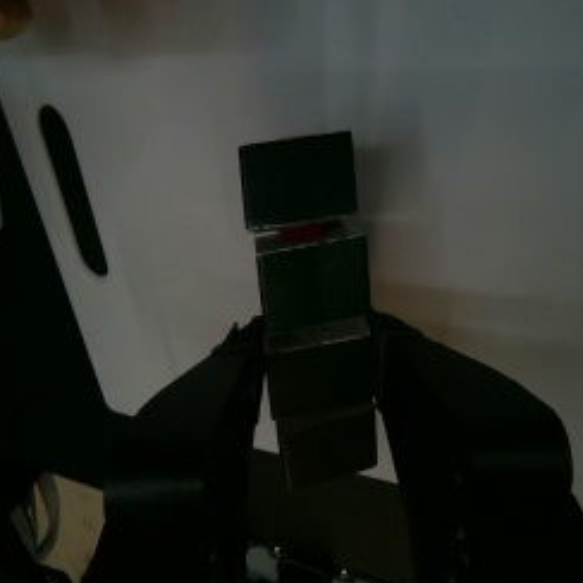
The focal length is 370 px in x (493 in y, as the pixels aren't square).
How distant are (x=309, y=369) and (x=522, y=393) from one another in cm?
6.0

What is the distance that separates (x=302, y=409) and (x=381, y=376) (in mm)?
27

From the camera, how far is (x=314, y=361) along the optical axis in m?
0.12

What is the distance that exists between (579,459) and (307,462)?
0.514 feet

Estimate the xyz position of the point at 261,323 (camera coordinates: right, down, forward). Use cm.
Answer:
(-1.1, 0.9, 13.4)

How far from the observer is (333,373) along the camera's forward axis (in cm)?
12.1

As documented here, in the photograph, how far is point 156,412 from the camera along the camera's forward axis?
0.274 ft

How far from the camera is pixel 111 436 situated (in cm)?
29.2

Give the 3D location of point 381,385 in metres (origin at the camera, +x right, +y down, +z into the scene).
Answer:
(0.030, 0.023, 0.123)

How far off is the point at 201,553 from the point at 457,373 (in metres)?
0.07

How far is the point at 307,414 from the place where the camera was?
124 millimetres

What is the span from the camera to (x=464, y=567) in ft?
0.25

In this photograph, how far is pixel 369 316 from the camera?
0.415 feet

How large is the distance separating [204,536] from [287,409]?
0.06 m

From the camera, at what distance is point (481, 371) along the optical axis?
0.295ft

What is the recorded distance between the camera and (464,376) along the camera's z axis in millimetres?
89

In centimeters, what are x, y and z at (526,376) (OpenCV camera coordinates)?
(11.5, 3.1, 18.0)
